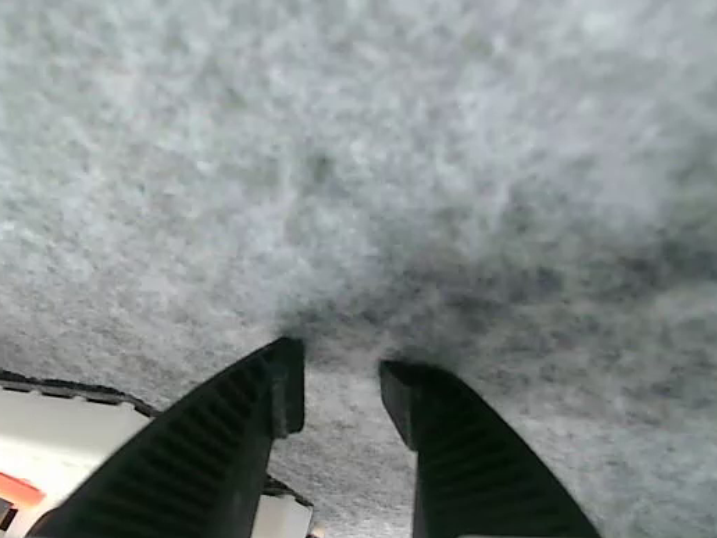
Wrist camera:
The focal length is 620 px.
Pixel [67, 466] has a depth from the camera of 156 millimetres.
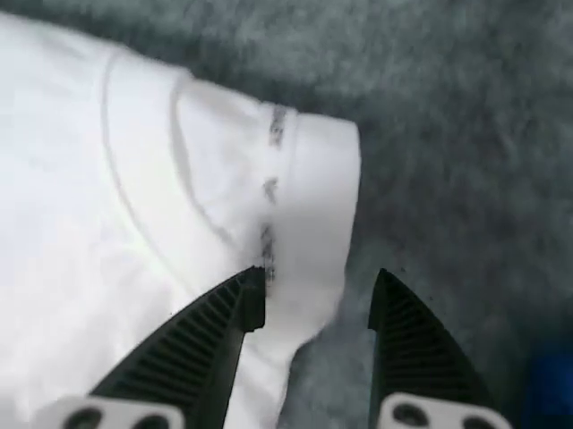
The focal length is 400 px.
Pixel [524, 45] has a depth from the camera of 131 millimetres.
